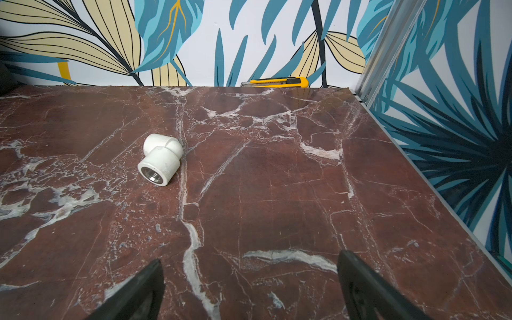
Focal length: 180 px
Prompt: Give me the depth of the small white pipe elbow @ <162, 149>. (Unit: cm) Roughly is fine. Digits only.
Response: 22

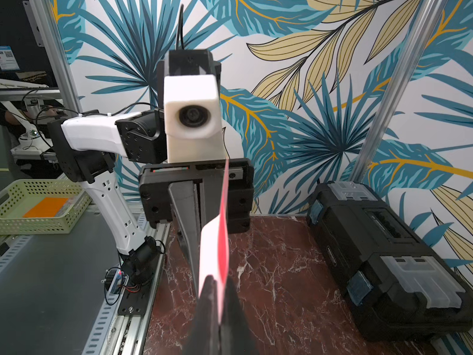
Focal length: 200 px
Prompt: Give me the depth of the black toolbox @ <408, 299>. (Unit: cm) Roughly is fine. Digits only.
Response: 41

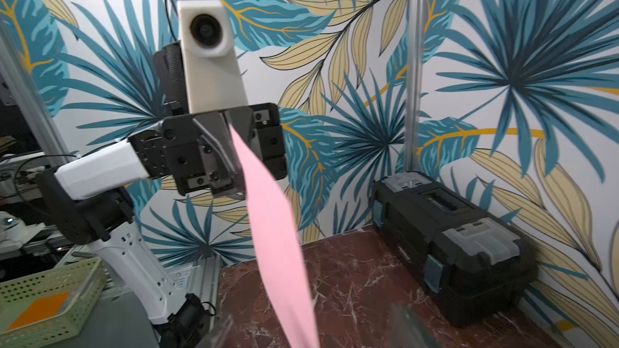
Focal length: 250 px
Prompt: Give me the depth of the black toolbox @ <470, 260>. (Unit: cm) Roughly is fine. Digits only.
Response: 49

